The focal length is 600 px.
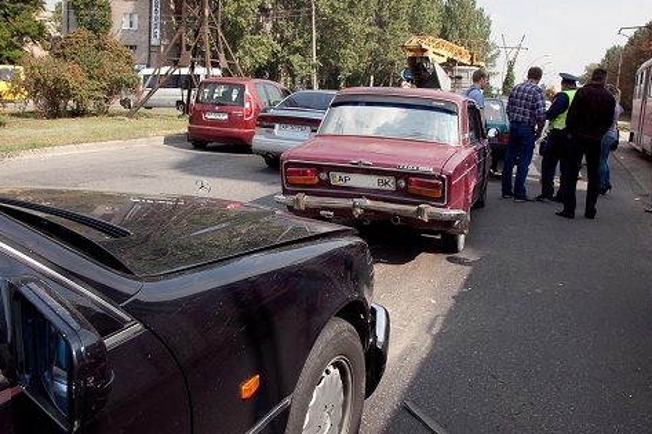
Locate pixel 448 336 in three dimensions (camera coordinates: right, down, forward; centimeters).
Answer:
(86, 84, 420)

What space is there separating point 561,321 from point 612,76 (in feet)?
278

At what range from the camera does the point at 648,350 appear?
4123 millimetres

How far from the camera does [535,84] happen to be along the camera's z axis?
29.3 ft

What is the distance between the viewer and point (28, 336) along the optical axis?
1231 millimetres

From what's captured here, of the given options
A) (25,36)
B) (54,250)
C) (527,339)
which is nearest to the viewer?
(54,250)

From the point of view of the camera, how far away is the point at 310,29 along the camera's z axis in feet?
144

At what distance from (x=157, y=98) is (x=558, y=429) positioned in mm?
29920

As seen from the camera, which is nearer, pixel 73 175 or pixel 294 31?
pixel 73 175

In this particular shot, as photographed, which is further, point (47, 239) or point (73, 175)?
point (73, 175)

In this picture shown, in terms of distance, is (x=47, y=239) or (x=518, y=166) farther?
(x=518, y=166)

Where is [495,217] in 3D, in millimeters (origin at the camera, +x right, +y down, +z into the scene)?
(2352, -2, 8251)

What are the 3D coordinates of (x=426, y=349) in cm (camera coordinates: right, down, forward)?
(67, 88, 400)

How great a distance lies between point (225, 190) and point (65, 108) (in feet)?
42.8

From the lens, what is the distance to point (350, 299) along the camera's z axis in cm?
249

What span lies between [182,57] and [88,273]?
69.0 ft

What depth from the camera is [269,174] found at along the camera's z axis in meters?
11.1

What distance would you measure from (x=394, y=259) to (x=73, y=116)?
1730cm

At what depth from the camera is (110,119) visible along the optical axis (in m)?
20.0

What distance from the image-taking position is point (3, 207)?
6.89 feet

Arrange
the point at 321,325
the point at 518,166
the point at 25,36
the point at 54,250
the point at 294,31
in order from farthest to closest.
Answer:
the point at 25,36 > the point at 294,31 > the point at 518,166 > the point at 321,325 > the point at 54,250

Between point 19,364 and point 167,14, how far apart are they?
1975 inches

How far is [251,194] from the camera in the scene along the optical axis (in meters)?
8.84
